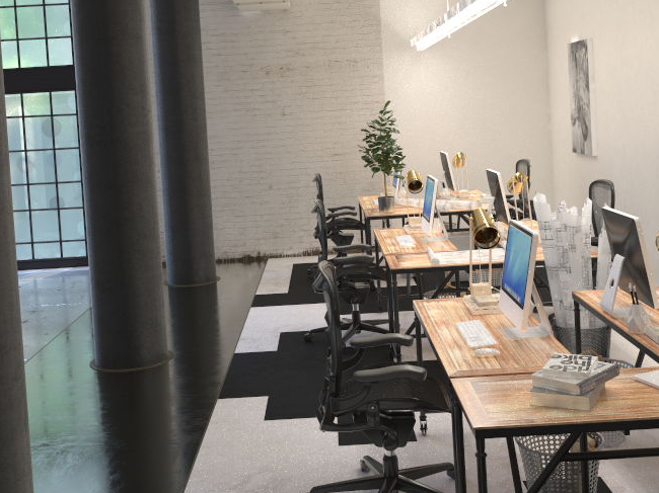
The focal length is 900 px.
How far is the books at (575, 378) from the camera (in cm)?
312.5
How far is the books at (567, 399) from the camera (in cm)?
312.5
